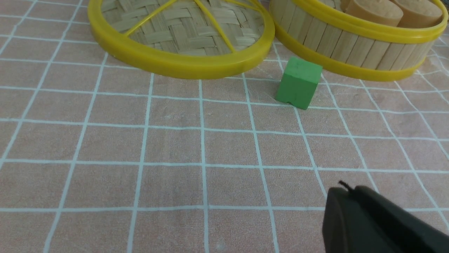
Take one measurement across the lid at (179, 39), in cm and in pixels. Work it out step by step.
True size ≈ 20.6 cm
Endpoints: (95, 39), (273, 39)
Size in pixels = 273 − 95 = 178 px
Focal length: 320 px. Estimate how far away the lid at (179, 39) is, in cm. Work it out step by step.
Depth = focal length × true size / size in pixels = 320 × 20.6 / 178 = 37.0 cm
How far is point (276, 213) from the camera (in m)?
0.236
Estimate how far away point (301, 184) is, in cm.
25.8
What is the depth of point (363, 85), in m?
0.373
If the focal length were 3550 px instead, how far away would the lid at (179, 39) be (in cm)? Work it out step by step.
Depth = focal length × true size / size in pixels = 3550 × 20.6 / 178 = 410.8 cm
